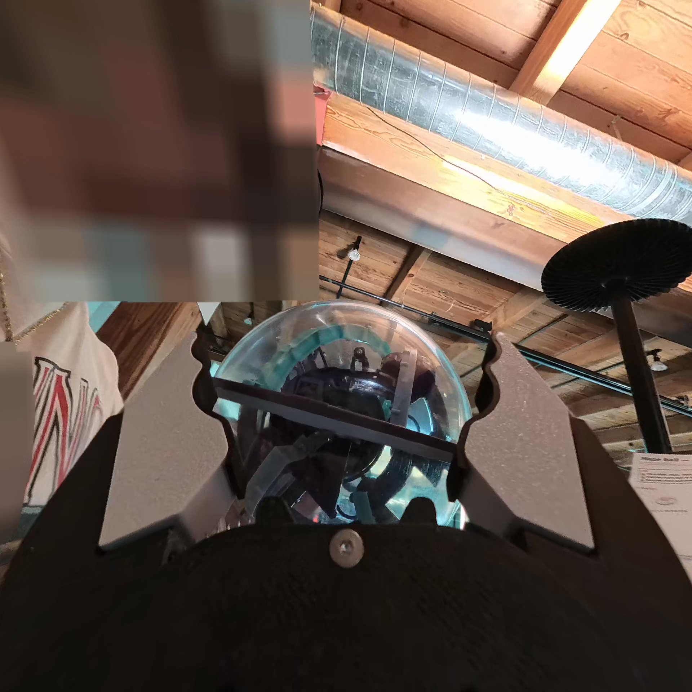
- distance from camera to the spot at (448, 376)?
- Approx. 15.9 cm
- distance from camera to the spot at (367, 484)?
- Approx. 12.6 cm
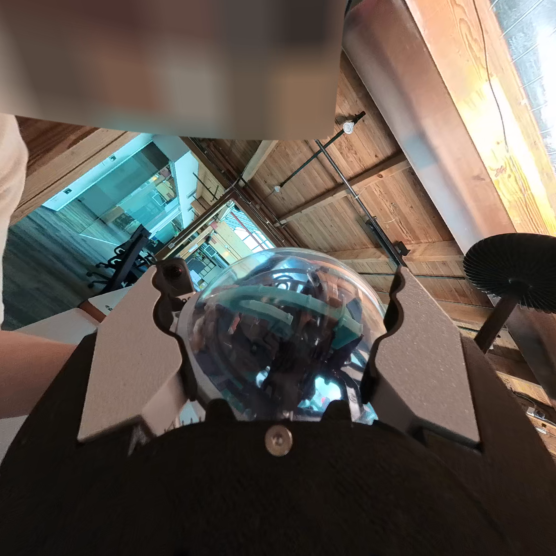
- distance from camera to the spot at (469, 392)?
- Approx. 6.3 cm
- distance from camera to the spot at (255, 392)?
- Approx. 12.2 cm
